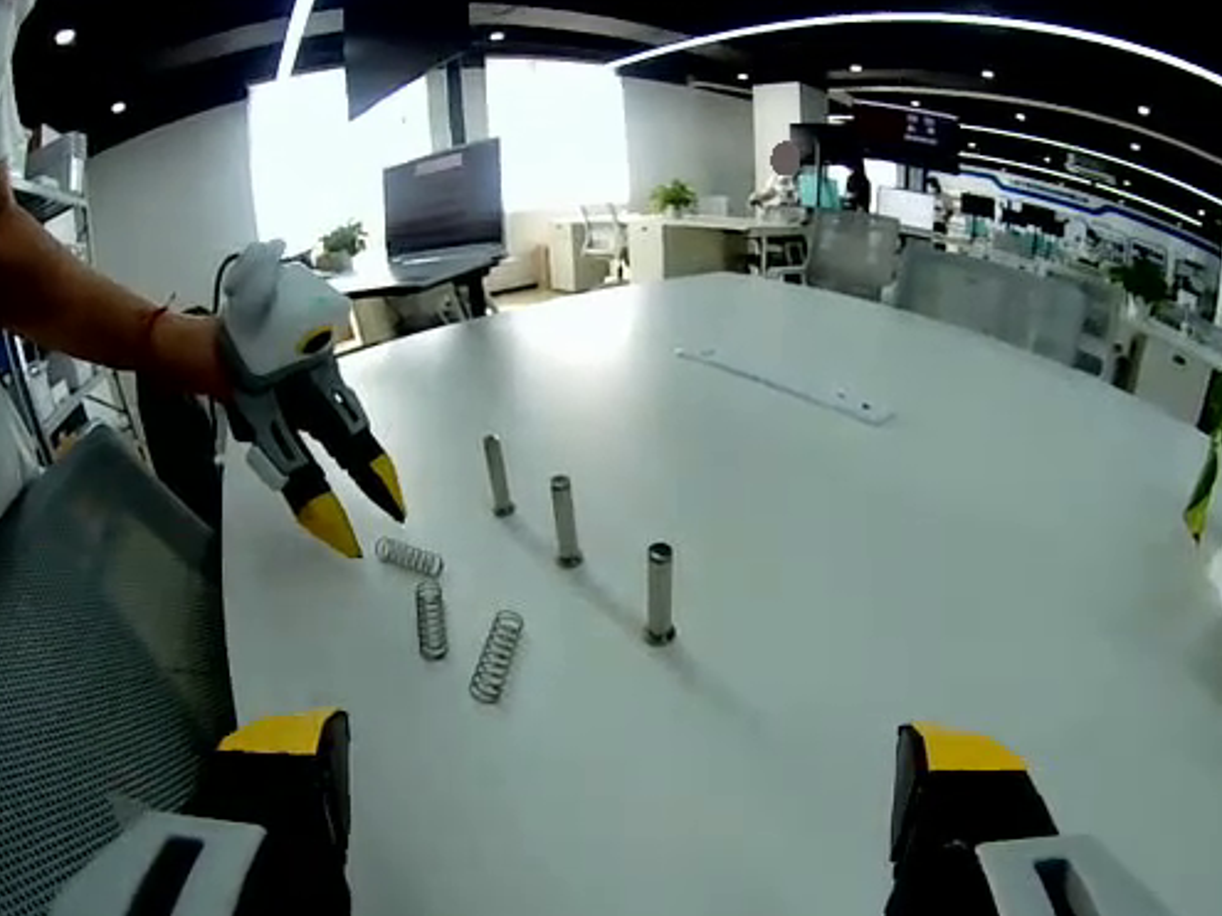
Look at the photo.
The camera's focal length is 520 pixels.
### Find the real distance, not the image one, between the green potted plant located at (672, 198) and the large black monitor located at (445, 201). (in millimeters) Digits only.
3804

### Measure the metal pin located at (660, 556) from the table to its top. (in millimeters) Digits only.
58

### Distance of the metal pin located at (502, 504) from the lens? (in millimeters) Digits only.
371

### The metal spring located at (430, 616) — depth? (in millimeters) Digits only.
283

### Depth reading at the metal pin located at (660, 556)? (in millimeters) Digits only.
238

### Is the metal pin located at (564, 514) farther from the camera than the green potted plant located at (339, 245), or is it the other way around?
green potted plant

